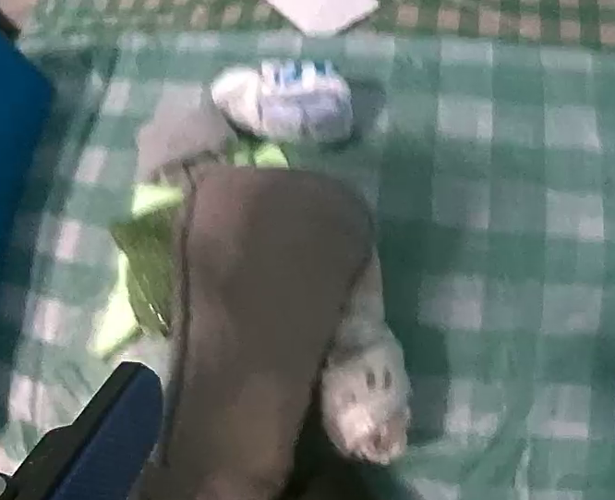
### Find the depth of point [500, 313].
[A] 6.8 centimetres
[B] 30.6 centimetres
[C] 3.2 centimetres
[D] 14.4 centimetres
B

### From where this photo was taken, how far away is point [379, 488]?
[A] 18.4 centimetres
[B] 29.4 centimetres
B

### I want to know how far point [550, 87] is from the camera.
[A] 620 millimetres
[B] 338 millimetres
B

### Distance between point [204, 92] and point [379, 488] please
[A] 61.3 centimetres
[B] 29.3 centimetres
B

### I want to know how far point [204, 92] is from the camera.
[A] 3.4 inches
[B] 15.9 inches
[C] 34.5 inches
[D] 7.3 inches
B

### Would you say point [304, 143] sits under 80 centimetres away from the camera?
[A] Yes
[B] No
A

